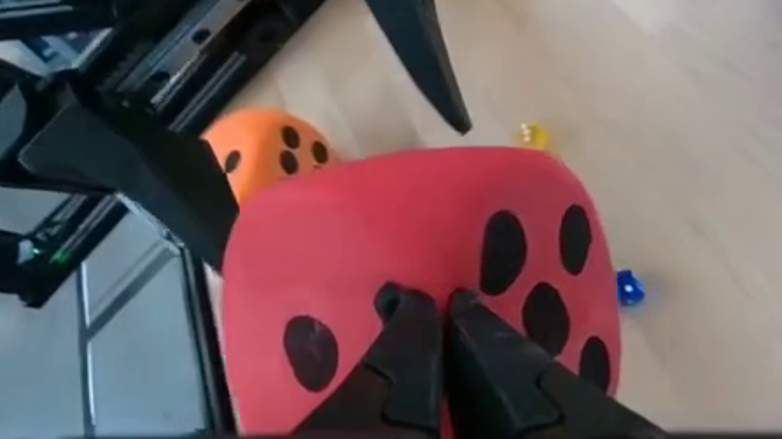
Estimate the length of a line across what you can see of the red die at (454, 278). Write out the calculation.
Actual span ≈ 10.3 cm
Opposite edges: (223, 308), (610, 258)
Span in pixels = √((610 - 223)² + (308 - 258)²) = 390 px
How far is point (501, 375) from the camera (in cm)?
7.1
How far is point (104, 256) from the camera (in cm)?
239.4
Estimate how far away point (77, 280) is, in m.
2.487
